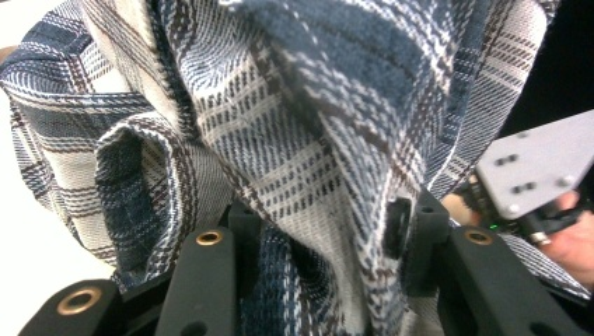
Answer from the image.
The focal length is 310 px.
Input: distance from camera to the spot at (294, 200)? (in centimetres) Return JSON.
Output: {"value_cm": 6.8}
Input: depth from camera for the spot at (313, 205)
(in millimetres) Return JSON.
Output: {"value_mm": 67}
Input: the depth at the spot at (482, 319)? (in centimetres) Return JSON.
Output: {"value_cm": 5.3}
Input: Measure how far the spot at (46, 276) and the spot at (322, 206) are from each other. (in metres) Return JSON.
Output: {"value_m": 0.234}
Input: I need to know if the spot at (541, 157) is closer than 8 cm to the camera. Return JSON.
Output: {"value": false}
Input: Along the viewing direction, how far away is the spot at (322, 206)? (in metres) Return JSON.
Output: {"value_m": 0.066}
